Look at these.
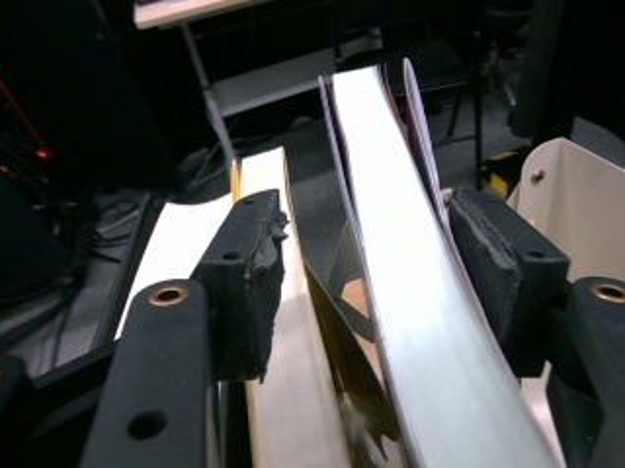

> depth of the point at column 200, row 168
6.5 feet
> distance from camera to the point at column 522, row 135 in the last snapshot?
4.5 feet
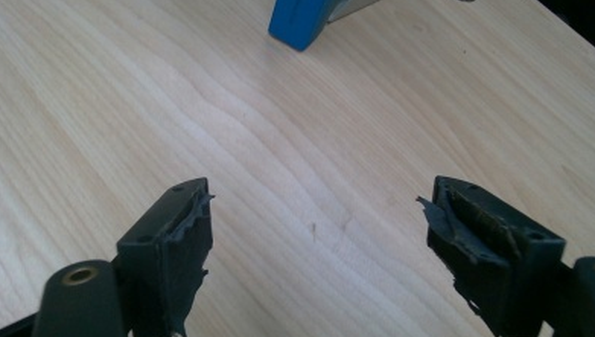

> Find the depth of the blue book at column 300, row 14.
0.7 feet
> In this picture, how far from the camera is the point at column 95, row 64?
0.6 feet
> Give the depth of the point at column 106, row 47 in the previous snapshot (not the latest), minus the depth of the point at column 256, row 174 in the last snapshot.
3.8 feet
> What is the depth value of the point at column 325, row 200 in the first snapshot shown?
5.5 feet
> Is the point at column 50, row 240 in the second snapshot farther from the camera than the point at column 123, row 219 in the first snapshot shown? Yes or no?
no
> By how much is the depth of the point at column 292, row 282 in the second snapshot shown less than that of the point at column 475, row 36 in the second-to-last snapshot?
3.7 feet
